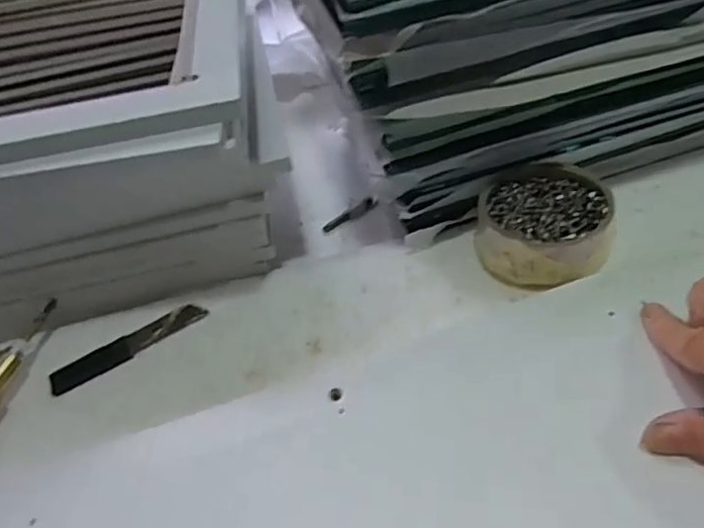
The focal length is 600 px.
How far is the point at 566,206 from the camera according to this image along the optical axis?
39.0 cm

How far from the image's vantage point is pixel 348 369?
13.90 inches

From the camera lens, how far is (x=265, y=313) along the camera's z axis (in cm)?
40.2

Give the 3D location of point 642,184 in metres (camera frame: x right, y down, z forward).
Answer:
(0.217, -0.059, 0.437)

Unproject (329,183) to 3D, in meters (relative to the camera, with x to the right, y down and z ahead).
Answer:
(-0.020, -0.072, 0.536)

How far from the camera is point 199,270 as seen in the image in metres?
0.532

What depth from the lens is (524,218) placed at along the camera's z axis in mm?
388

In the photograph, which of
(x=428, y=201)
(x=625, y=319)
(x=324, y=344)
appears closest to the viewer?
(x=625, y=319)

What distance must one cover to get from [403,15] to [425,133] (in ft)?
0.240

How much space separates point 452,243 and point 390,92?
0.126 meters

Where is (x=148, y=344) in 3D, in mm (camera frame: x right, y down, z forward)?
(-133, 52, 395)

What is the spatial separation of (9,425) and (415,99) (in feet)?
1.031

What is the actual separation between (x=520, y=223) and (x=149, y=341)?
0.836 feet

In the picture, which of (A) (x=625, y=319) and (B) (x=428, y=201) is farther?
(B) (x=428, y=201)

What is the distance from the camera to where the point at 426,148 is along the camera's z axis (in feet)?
1.249

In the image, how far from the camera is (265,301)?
411 mm

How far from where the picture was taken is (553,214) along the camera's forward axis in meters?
0.387

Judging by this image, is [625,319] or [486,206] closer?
[625,319]

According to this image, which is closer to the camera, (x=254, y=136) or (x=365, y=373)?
(x=365, y=373)

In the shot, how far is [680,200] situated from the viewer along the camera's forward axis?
0.421 m

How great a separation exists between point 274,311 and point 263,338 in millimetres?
25

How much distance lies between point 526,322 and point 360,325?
0.339ft

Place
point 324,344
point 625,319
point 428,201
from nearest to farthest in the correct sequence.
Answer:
point 625,319 < point 324,344 < point 428,201
